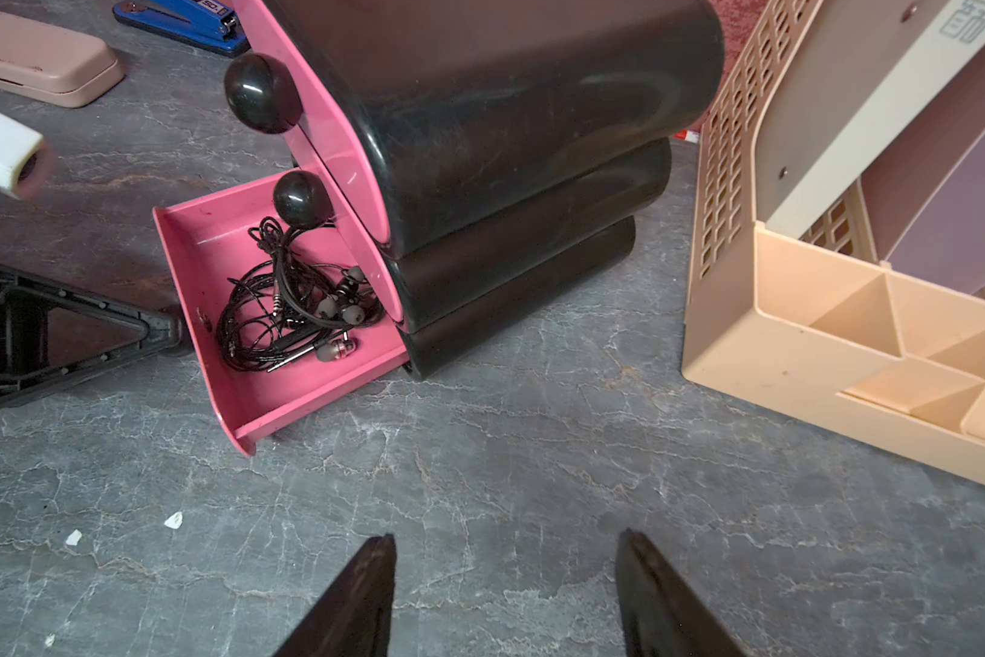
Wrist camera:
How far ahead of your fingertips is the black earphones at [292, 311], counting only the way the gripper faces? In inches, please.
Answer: approximately 7.2 inches
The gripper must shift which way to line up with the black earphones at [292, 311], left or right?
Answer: left
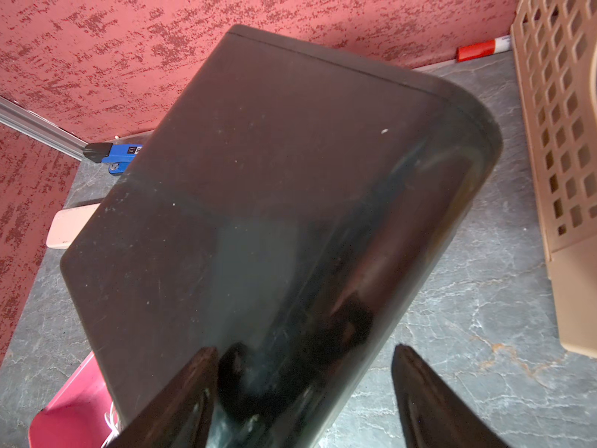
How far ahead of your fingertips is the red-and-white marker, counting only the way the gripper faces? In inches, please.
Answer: approximately 11.4 inches
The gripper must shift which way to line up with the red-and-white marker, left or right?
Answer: right
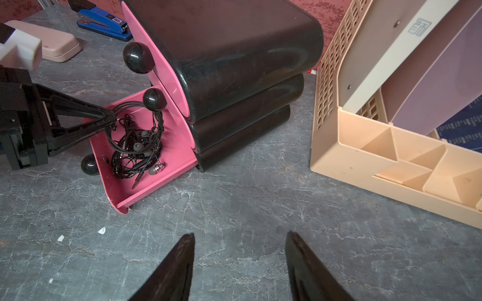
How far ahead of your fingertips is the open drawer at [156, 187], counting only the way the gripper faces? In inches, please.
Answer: approximately 5.1 inches
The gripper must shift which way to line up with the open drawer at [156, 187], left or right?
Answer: left
